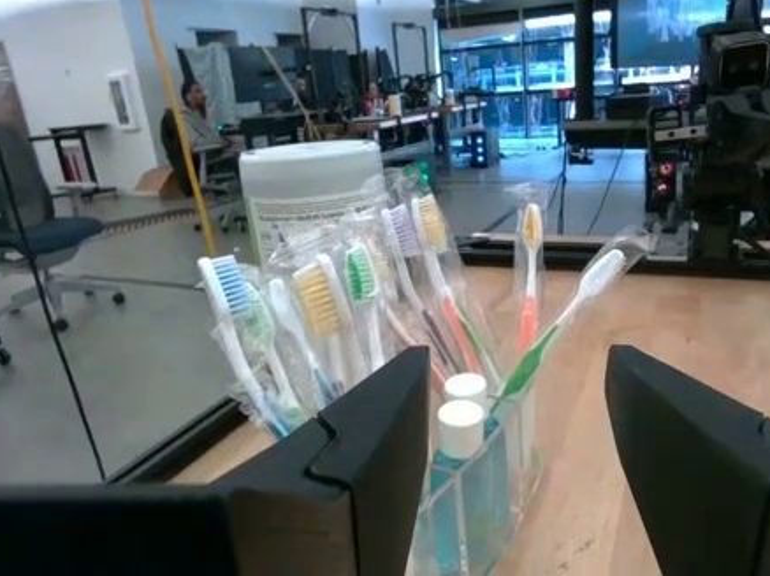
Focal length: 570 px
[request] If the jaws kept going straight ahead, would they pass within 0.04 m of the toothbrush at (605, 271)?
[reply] no
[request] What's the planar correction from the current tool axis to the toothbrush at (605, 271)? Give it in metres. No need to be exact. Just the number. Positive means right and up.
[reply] [0.07, -0.05]
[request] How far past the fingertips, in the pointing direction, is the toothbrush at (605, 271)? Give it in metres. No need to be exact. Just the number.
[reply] 0.19
